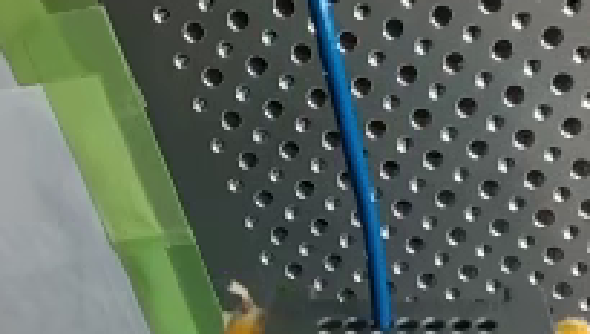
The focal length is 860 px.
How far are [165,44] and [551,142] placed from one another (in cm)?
16.8

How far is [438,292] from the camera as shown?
0.404 m

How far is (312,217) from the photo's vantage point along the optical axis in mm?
399

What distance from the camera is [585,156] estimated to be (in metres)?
0.360

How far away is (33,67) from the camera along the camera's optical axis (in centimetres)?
39.2

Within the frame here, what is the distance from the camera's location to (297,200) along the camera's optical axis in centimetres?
39.6

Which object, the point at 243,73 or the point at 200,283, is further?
the point at 200,283

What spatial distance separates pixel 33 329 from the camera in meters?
0.472

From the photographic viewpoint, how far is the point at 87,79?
1.277 feet

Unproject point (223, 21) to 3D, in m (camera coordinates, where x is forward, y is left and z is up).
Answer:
(0.365, 0.029, 0.059)

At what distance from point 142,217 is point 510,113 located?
0.584 feet

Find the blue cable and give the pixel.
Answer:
(338, 99)

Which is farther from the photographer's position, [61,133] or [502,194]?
[61,133]

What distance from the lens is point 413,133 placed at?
371 mm

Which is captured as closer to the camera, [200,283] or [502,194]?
[502,194]

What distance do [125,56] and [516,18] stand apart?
0.164m

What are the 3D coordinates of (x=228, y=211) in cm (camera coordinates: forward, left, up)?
(40.6, 3.0, -2.1)

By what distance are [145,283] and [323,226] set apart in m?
0.097
